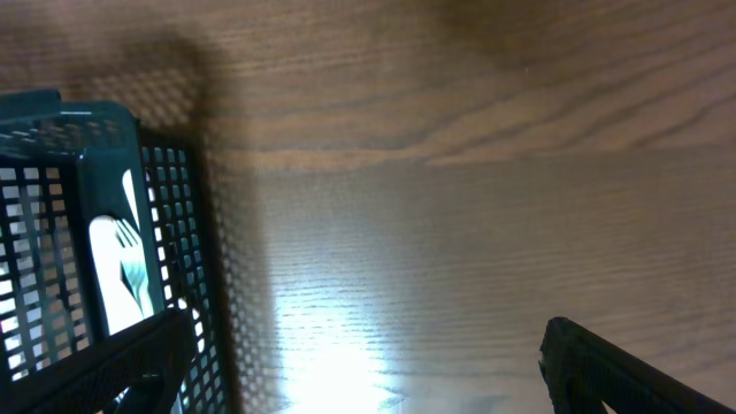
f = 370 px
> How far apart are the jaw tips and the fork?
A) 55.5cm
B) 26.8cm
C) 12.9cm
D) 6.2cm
B)
